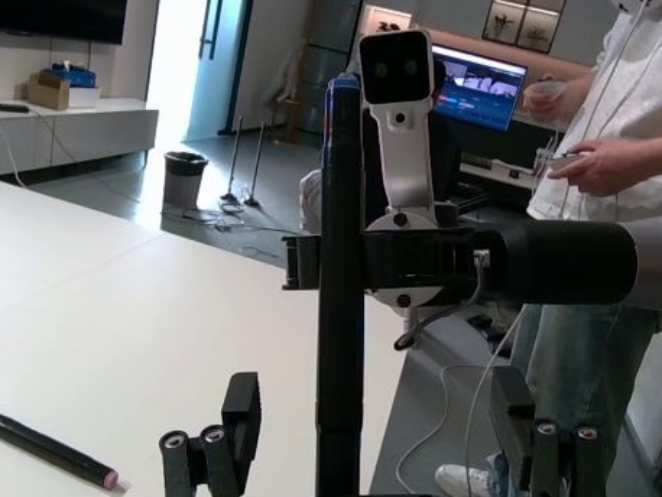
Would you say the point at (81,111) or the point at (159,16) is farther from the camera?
The point at (159,16).
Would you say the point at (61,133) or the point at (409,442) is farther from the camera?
The point at (61,133).
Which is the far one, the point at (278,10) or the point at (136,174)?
The point at (278,10).
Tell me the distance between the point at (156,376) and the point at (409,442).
Roughly 1.16 m.
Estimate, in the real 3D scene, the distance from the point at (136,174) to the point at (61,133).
Roughly 0.56 m.
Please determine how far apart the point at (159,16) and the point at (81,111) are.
Roughly 1.14 m.
